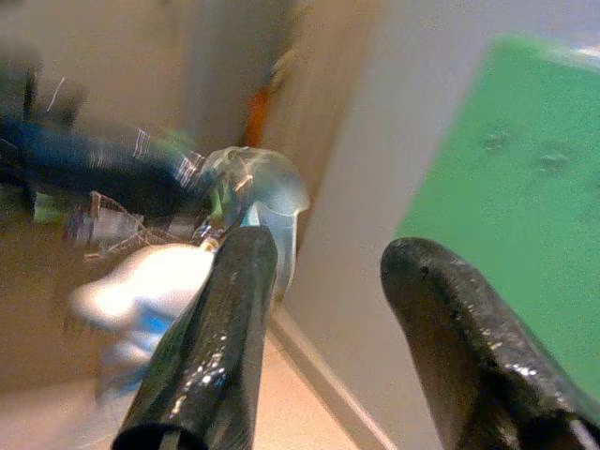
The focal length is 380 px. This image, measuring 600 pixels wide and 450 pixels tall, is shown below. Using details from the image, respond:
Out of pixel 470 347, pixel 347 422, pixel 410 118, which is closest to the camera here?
pixel 470 347

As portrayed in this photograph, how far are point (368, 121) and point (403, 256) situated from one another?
33.92 inches

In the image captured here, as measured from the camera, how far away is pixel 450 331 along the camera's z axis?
6.7 centimetres

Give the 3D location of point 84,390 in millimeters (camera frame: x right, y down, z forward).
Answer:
(-508, 408, 912)

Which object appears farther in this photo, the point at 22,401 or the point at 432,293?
the point at 22,401

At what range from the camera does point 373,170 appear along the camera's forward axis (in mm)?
907

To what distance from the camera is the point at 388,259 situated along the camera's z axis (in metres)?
0.103

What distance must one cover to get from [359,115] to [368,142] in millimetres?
71

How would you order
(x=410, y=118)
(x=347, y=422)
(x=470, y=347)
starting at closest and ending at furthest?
(x=470, y=347) < (x=410, y=118) < (x=347, y=422)

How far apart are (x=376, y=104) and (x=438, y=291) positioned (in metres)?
0.880

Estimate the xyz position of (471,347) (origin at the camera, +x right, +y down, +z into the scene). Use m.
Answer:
(0.029, 0.021, 0.062)

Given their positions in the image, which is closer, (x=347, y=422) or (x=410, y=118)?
(x=410, y=118)

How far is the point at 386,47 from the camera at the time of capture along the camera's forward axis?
863mm

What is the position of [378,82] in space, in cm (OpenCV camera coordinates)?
(19.1, -32.4, 88.3)

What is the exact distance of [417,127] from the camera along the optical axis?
2.706ft

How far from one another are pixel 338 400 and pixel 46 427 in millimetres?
697

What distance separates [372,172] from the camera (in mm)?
910

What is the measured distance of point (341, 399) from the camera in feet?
3.385

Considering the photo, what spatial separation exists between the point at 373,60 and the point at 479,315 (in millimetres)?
923

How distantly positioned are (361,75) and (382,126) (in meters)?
0.141

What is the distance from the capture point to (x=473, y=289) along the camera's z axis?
7.0cm

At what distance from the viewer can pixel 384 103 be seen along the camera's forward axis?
2.871 feet

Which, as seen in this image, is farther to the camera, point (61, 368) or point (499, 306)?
point (61, 368)
